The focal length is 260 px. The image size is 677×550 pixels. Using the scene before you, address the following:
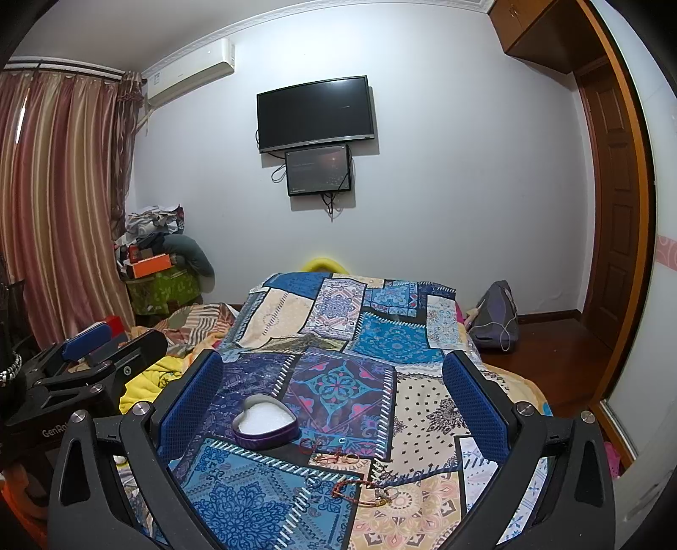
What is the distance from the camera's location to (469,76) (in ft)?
3.817

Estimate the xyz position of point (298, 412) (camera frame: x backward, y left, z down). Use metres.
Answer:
(-0.412, 0.054, 0.230)

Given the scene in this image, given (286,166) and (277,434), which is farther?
(286,166)

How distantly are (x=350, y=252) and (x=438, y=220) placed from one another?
609 mm

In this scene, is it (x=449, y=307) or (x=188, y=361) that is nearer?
(x=188, y=361)

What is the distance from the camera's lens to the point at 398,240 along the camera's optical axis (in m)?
1.612

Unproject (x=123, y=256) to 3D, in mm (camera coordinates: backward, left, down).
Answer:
(-1516, 1562, -181)

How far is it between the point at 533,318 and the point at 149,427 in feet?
7.353

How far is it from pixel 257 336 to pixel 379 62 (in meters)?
1.768

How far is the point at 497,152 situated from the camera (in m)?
1.300

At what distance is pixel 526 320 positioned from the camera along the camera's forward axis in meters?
1.578

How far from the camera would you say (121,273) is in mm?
1496

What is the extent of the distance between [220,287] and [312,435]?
1.800 m

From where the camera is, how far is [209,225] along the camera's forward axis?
1.807 meters

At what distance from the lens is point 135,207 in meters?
1.888

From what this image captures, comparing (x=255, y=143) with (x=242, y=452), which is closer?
(x=242, y=452)

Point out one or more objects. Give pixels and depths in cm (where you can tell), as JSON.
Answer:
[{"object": "ring", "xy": [366, 493]}, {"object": "grey bag", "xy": [495, 317], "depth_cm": 135.6}, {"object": "wooden door", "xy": [609, 237]}]

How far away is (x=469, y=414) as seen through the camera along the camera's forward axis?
0.085 metres
